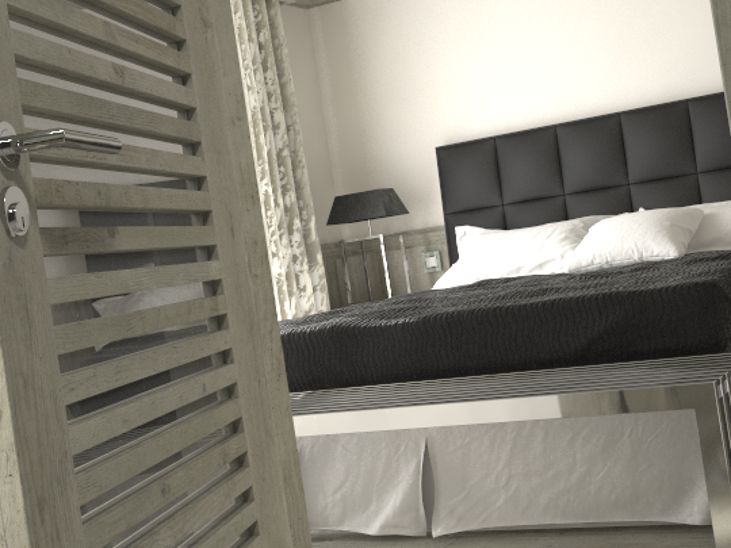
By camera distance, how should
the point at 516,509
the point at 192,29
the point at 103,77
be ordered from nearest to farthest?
1. the point at 103,77
2. the point at 192,29
3. the point at 516,509

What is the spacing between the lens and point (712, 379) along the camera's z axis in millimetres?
3154

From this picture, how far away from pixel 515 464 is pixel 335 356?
2.66ft

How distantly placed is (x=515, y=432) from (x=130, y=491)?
2.45m

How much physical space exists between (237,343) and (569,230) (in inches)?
171

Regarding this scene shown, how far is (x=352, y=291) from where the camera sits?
25.6 feet

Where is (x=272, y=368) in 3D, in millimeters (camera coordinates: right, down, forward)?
(-193, 199, 2524)

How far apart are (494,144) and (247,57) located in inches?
61.2

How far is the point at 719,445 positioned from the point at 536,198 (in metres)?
3.95

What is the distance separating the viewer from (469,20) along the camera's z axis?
719 cm

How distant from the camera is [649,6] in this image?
21.7 feet

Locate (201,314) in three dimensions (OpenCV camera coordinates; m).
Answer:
(-0.29, 0.07, 2.12)

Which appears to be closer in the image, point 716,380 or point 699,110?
point 716,380

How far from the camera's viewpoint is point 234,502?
222cm

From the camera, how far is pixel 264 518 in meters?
2.32

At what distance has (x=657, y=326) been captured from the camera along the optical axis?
12.5 ft

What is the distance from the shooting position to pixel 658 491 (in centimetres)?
380

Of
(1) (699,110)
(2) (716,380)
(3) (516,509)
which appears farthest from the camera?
(1) (699,110)

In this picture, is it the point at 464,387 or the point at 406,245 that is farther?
the point at 406,245

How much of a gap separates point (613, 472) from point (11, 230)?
9.15 ft

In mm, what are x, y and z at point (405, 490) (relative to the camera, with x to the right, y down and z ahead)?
(145, 769, 4244)

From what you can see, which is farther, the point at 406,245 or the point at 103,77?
the point at 406,245

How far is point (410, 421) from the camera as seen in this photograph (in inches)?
140
